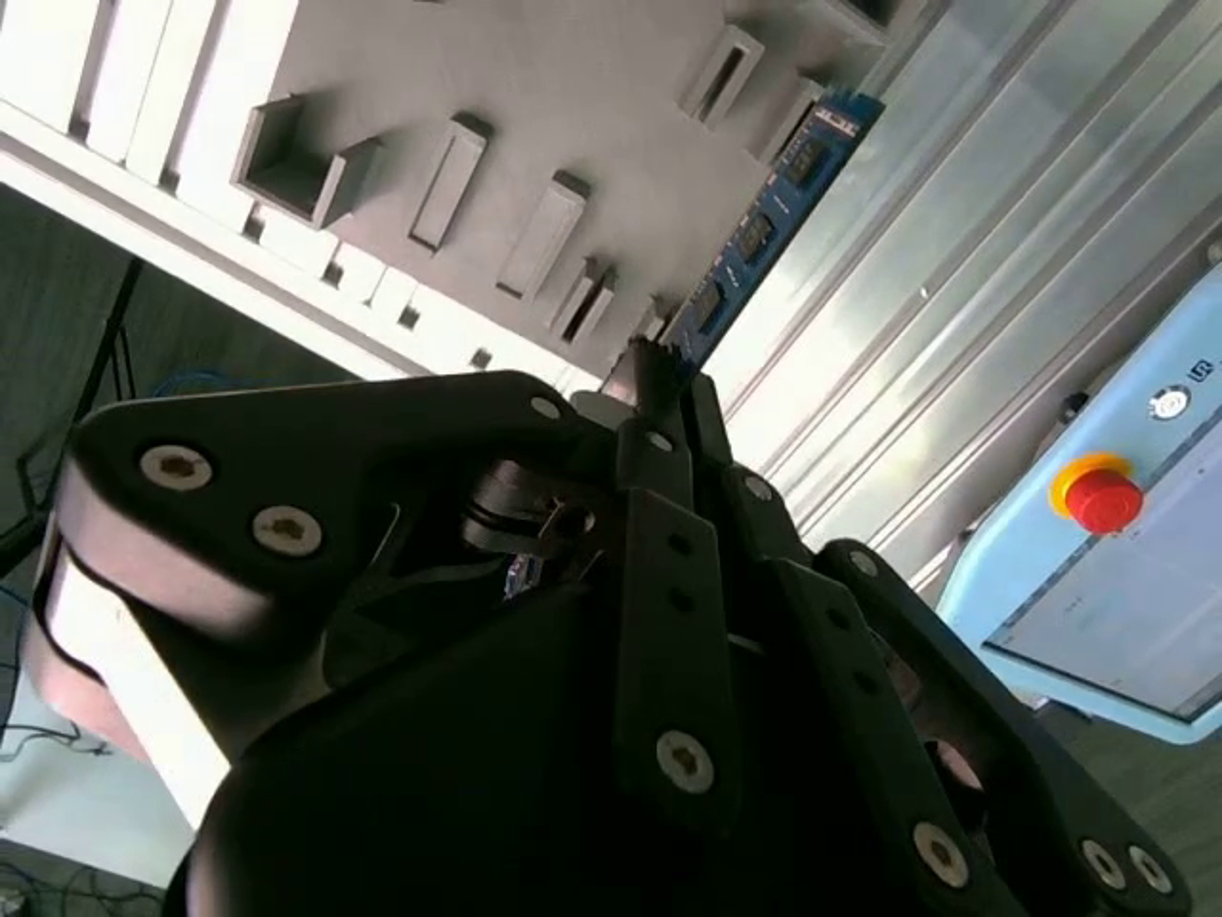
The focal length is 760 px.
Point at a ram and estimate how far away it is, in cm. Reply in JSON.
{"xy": [774, 213], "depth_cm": 15.6}
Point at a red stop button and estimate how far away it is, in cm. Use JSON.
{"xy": [1102, 497], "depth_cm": 33.7}
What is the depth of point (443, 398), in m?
0.106
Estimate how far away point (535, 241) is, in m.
0.329
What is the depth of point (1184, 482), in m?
0.362
